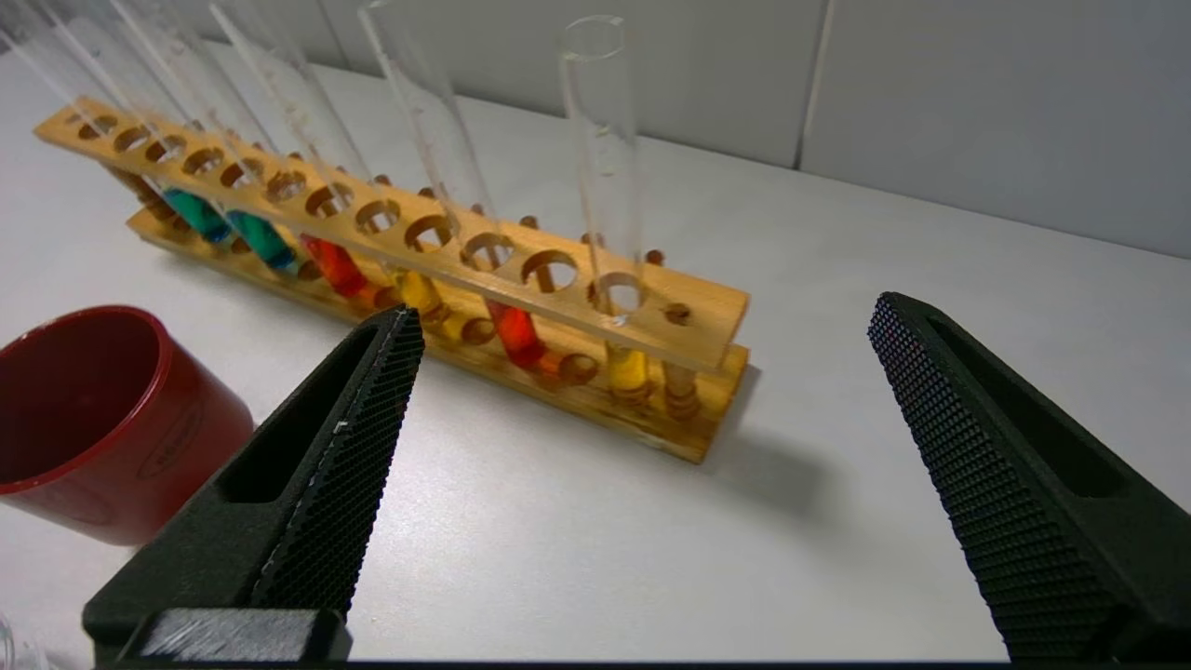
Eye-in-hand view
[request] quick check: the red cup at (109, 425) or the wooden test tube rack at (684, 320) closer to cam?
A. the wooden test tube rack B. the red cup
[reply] A.
